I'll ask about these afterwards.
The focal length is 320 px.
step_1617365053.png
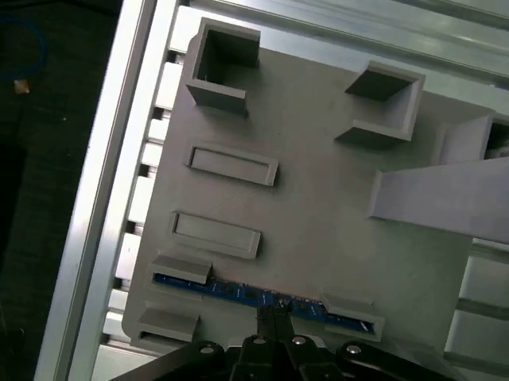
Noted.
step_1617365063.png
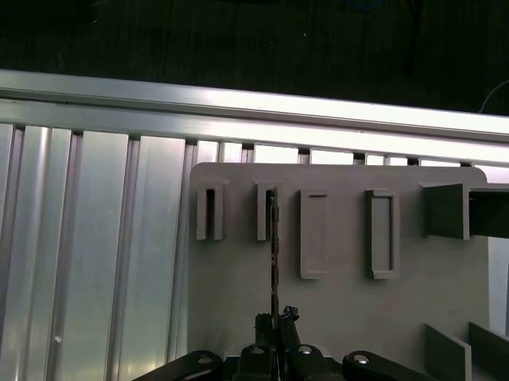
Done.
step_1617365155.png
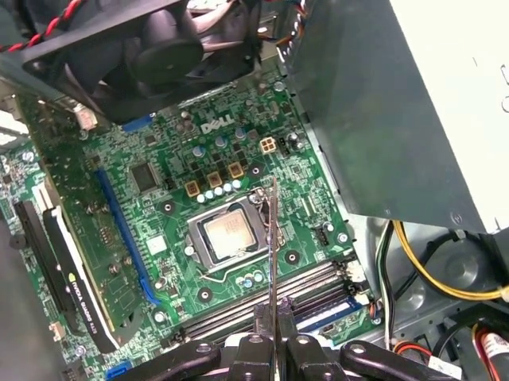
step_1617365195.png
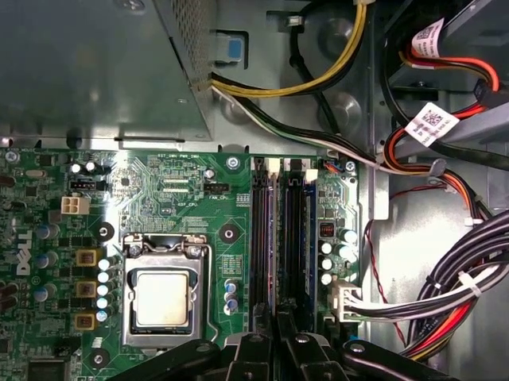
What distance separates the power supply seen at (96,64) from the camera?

The power supply seen at (96,64) is at a depth of 9.5 cm.

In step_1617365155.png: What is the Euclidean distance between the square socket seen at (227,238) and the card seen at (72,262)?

Between the square socket seen at (227,238) and the card seen at (72,262), the distance is 10.6 cm.

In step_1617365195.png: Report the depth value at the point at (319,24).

The point at (319,24) lies at roughly 21.2 cm from the camera.

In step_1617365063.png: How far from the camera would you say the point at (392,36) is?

The depth of the point at (392,36) is 106.0 cm.

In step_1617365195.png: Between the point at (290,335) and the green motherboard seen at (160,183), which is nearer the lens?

In the comparison between the green motherboard seen at (160,183) and the point at (290,335), the closer to the camera is the point at (290,335).

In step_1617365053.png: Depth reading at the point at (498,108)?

The range from the camera to the point at (498,108) is 21.6 cm.

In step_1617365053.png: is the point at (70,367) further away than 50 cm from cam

no

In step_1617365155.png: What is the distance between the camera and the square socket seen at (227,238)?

The range from the camera to the square socket seen at (227,238) is 24.4 cm.

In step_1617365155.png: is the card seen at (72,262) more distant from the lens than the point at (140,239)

no

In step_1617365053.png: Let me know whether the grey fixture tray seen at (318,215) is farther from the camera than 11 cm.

yes

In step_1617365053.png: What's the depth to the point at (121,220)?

The z-distance from the camera to the point at (121,220) is 21.3 cm.

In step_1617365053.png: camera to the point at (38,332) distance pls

The scene depth at the point at (38,332) is 102.4 cm.

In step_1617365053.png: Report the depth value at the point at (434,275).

The estimated depth of the point at (434,275) from the camera is 21.2 cm.

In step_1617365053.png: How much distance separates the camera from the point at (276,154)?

The point at (276,154) appears at a camera distance of 20.7 cm.

